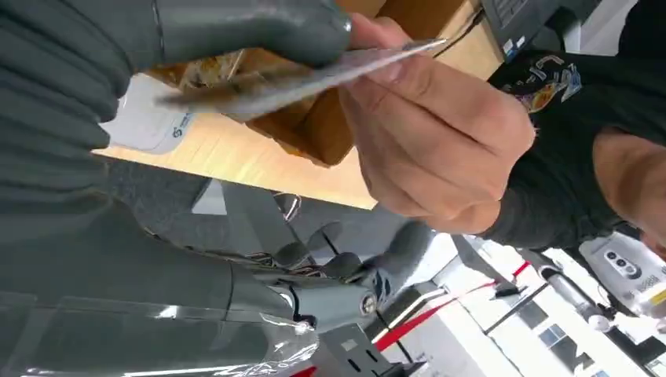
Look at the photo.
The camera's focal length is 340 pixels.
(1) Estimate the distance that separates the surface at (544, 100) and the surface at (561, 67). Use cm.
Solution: 6.9 centimetres
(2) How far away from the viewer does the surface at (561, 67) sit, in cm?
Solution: 61.5 centimetres
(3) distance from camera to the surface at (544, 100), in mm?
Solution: 613 millimetres
